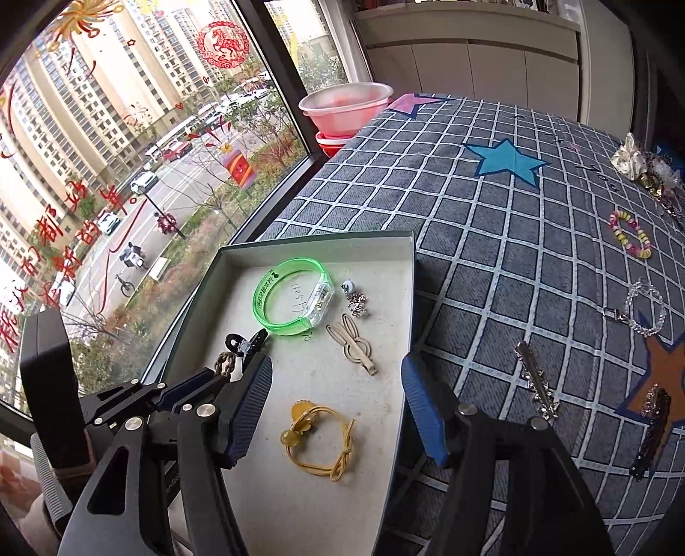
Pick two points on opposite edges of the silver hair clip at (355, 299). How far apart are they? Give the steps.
Real size ≈ 3.5 cm
Endpoints: (349, 279), (362, 317)
Size in the image = √((362 − 349)² + (317 − 279)²) = 40 px
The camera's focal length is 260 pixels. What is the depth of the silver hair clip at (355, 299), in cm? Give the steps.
Distance from the camera = focal length × real size ÷ size in the image = 260 × 3.5 ÷ 40 = 22.8 cm
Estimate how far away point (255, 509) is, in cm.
14.3
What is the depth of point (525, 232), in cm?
20.4
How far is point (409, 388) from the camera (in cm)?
10.1
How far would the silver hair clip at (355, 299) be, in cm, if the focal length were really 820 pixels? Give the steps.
Distance from the camera = focal length × real size ÷ size in the image = 820 × 3.5 ÷ 40 = 71.8 cm
